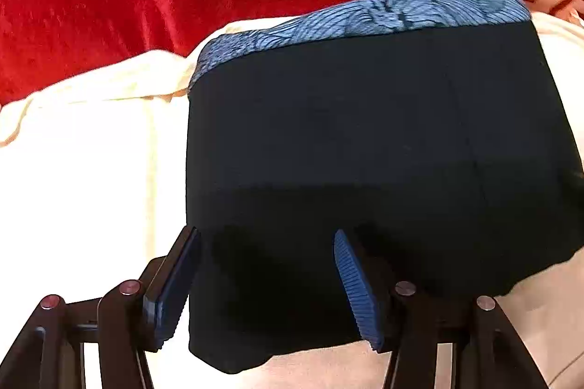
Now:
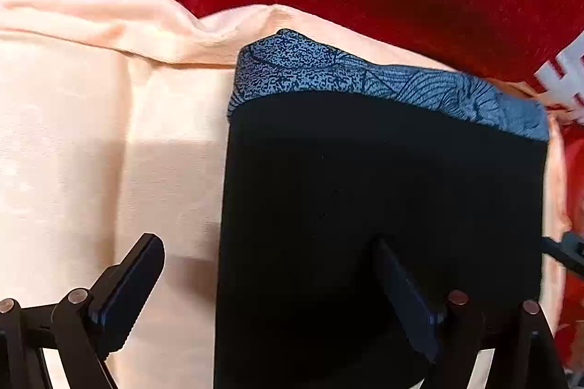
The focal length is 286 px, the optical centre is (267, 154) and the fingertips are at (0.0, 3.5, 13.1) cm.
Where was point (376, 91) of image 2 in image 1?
[268, 43]
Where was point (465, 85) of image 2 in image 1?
[377, 3]
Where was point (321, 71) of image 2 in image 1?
[226, 49]
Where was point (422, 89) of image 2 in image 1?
[316, 24]
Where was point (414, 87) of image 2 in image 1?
[307, 26]
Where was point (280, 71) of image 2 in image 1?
[203, 62]
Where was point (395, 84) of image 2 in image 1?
[285, 32]
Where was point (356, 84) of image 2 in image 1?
[249, 46]
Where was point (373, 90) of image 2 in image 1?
[265, 44]
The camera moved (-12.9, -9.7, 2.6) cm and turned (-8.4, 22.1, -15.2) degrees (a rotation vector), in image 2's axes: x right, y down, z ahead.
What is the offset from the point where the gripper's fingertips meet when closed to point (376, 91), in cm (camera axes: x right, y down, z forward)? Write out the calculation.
Match in image 1: (268, 43)
Lens distortion: small
Without the rotation = (268, 43) rotated by (8.4, -22.1, 15.2) degrees = (190, -28)
Disparity in x = 190 - 376 = -186 px
Pixels from centre = 190 - 267 = -77 px
Depth = (focal length * move right - pixels from centre * move ahead) / disparity = (286 * (-12.9) - (-77) * 2.6) / (-186) = (-3689.4 - (-200.2)) / (-186) = -3489.2 / (-186) = 18.8 cm
Right of the camera ~ 7.7 cm
Down from the camera ~ -4.5 cm
From the fingertips = (right, down, depth) - fingertips = (7.7, -4.5, 18.8) - (0.0, 3.5, 13.1) = (7.7, -8.0, 5.7) cm
Between the fingers? no
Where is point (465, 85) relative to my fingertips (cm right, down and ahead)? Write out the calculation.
Match in image 1: (377, 3)
Lens distortion: too large to triangulate
Depth by eye ~ 21.9 cm
Right of the camera ~ 18.8 cm
Down from the camera ~ -6.6 cm
From the fingertips = (right, down, depth) - fingertips = (18.8, -6.6, 21.9) - (0.0, 3.5, 13.1) = (18.8, -10.1, 8.8) cm
Between the fingers? no
